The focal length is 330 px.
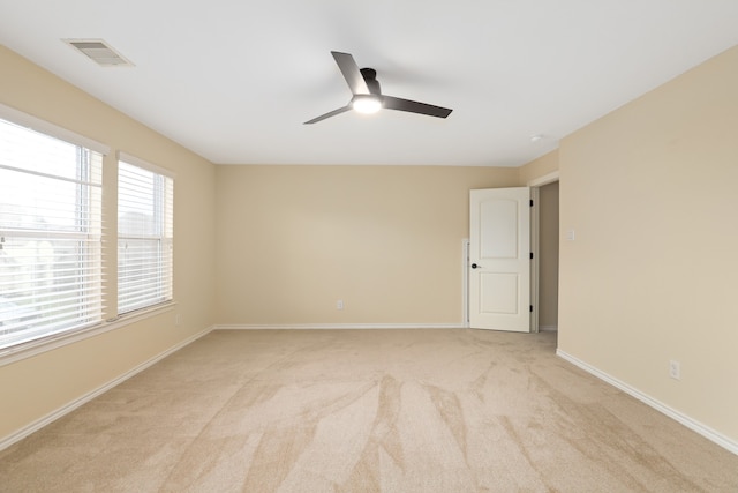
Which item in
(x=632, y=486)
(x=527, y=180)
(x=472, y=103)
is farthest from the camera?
(x=527, y=180)

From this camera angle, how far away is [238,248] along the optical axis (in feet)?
15.3

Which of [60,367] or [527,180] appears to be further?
[527,180]

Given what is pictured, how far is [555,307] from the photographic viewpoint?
4.63 m

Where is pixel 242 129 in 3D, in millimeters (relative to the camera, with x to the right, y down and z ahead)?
(-1272, -1173, 3295)

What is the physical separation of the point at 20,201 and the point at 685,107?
4345mm

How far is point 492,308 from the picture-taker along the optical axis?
4.57 metres

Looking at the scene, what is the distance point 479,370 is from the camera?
313 centimetres

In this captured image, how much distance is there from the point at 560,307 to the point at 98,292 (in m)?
4.35

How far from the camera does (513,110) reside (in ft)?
9.14

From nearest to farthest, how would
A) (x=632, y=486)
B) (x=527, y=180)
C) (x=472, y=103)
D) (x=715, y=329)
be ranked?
(x=632, y=486) < (x=715, y=329) < (x=472, y=103) < (x=527, y=180)

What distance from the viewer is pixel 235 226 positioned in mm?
4668

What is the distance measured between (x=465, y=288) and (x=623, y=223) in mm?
2300

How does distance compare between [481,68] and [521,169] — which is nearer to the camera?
[481,68]

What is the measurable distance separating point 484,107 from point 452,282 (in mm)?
2628

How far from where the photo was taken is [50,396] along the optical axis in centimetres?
219

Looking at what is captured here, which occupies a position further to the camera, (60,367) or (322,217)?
(322,217)

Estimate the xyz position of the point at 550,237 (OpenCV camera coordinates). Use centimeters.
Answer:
(255, -13, 460)

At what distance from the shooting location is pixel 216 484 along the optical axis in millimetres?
1635

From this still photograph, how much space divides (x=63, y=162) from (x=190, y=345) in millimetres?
2357

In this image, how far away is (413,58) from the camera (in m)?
2.04

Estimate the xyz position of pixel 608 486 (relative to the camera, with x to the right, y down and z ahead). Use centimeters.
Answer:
(119, 119, 163)

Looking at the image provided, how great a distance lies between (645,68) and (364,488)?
9.86 feet
